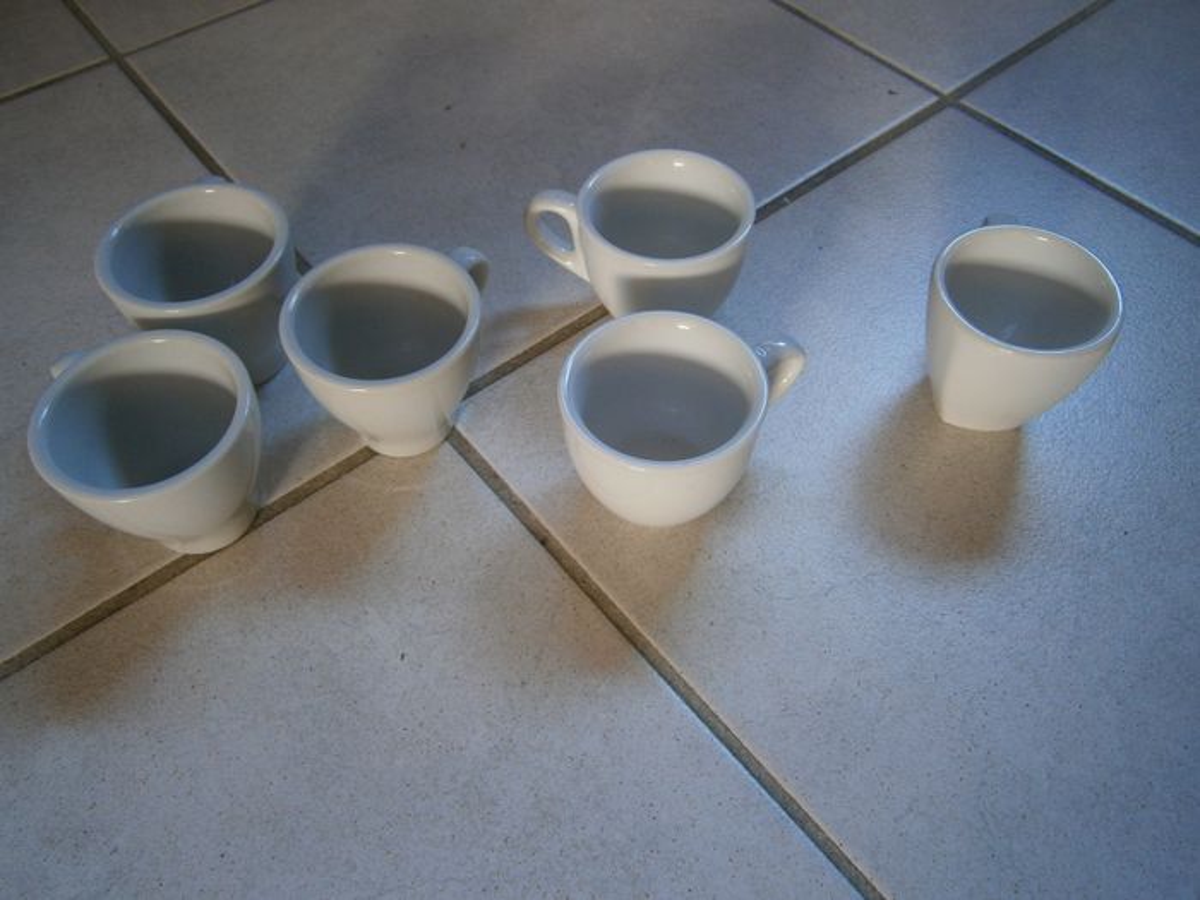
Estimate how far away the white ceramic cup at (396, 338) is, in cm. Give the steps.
Endpoints: (386, 244), (386, 456)
Physical span: about 7.7 cm
Span in the image = 456 - 244 = 212 px
Focal length: about 900 px
Distance from the camera = focal length * physical span / span in the image = 900 * 7.7 / 212 = 32.7 cm
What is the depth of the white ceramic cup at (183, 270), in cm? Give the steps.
Endpoints: (95, 276), (298, 276)
Physical span: about 7.8 cm
Span in the image = 298 - 95 = 203 px
Distance from the camera = focal length * physical span / span in the image = 900 * 7.8 / 203 = 34.6 cm
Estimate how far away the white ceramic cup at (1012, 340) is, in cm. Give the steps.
Endpoints: (1008, 223), (1008, 431)
Physical span: about 7.6 cm
Span in the image = 431 - 223 = 208 px
Distance from the camera = focal length * physical span / span in the image = 900 * 7.6 / 208 = 32.9 cm
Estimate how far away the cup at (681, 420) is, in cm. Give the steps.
Endpoints: (560, 372), (802, 372)
Physical span: about 8.2 cm
Span in the image = 802 - 560 = 242 px
Distance from the camera = focal length * physical span / span in the image = 900 * 8.2 / 242 = 30.5 cm
